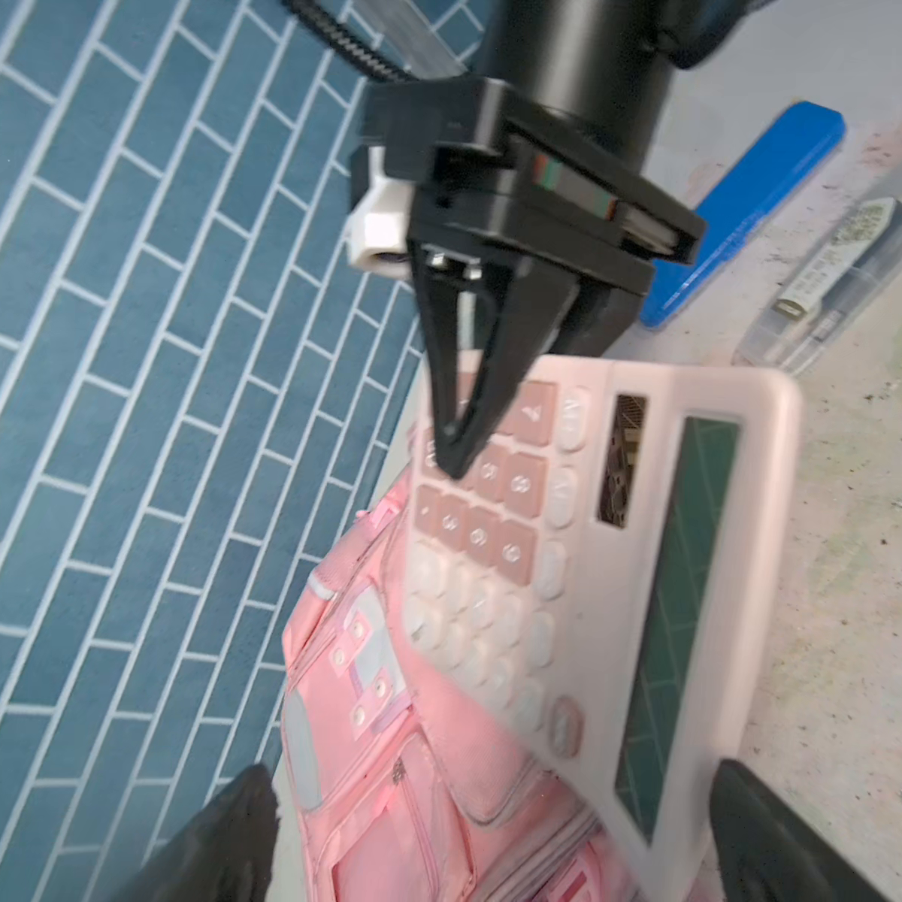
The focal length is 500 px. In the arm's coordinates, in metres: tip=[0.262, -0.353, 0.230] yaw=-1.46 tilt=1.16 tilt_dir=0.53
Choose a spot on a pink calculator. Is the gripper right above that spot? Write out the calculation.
Pink calculator: at (606, 547)
Where the gripper would land: (809, 797)
Gap right in the image ≈ 0.017 m (measured in the arm's xy plane; from this camera angle, the point appears left of the landing spot)
Gap up in the image ≈ 0.049 m
Image right, in the arm's axes = (cos(yaw), sin(yaw)) = (cos(-1.46), sin(-1.46)) = (0.111, -0.994)
Image up, in the arm's axes = (-sin(yaw), cos(yaw)) = (0.994, 0.111)
Move = gap right × image right + gap up × image up = 0.017 × (0.111, -0.994) + 0.049 × (0.994, 0.111) = (0.051, -0.011) m
Goal = tip + move = (0.262, -0.353) + (0.051, -0.011) = (0.313, -0.364) m
Distance to move = √(0.051² + (-0.011)²) = 0.052 m
Lined up (within 0.02 m)? 0.052 ≥ 0.02, so no
